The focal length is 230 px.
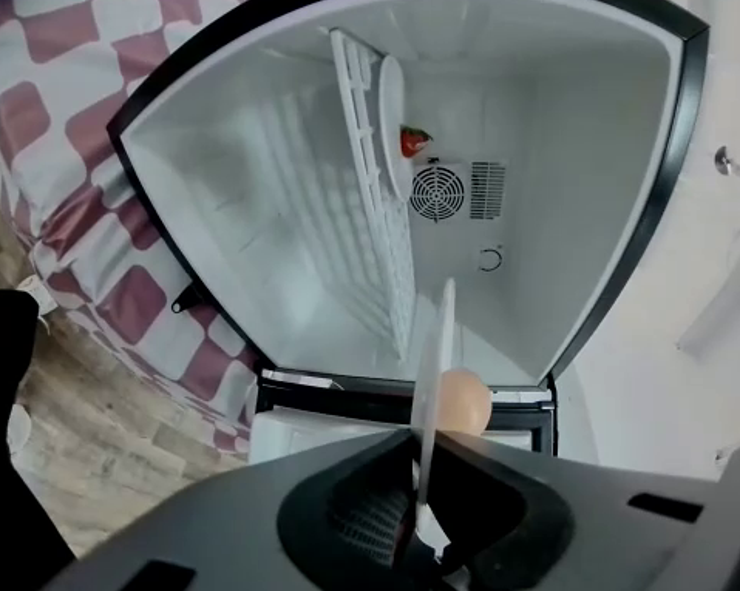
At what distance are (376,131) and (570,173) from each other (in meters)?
0.180

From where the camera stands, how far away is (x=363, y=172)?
163 millimetres

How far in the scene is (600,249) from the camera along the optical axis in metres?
0.127

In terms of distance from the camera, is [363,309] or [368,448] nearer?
[368,448]

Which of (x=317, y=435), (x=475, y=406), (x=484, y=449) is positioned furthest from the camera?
(x=317, y=435)

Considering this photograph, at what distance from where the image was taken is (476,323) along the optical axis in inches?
13.50

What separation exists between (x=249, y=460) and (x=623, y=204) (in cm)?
48.5

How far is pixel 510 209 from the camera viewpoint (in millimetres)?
303

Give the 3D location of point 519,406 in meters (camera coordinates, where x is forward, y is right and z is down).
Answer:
(0.237, 0.188, 0.143)

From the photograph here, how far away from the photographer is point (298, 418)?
0.292 m

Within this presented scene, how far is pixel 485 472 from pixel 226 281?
1.097 feet

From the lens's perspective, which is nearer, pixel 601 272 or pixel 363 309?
pixel 601 272

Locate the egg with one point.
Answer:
(464, 401)

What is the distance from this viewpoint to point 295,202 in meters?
0.396

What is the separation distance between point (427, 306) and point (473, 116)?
29.6 cm

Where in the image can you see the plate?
[434,368]

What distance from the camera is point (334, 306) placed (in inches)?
17.82

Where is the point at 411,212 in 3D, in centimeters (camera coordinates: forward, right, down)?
(35.1, 6.1, -13.1)

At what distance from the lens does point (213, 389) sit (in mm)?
312
